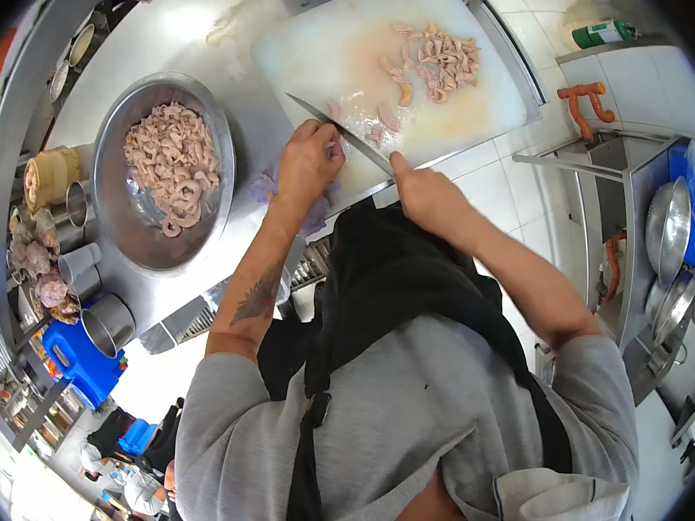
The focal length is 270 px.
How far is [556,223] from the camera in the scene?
132.9 centimetres

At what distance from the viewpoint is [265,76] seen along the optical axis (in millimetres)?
380

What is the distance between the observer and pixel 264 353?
63.41 inches

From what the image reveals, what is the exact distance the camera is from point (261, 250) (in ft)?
1.178

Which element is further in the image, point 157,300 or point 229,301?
point 157,300

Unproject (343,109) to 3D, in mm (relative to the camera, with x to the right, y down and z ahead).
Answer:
(-5, -243, 381)

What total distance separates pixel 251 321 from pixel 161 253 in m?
0.304

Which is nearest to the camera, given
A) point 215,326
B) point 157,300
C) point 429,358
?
point 429,358

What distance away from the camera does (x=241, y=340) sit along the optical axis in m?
0.352

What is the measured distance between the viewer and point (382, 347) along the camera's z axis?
0.253 m

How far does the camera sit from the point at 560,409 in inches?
5.86

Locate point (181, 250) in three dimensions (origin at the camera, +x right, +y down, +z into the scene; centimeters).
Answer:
(-35.1, -2.5, 48.7)

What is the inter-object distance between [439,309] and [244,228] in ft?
1.261

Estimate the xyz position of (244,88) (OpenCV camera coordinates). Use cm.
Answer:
(-18.2, -31.5, 38.5)

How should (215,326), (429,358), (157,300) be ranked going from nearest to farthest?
(429,358) < (215,326) < (157,300)

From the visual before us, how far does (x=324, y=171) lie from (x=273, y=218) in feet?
0.312

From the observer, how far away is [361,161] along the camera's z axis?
423 mm

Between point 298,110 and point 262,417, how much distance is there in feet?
1.398

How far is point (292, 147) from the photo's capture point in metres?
0.333

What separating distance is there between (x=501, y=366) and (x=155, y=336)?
1.636 m

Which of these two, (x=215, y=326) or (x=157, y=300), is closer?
(x=215, y=326)

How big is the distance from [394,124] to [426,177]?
0.408 ft
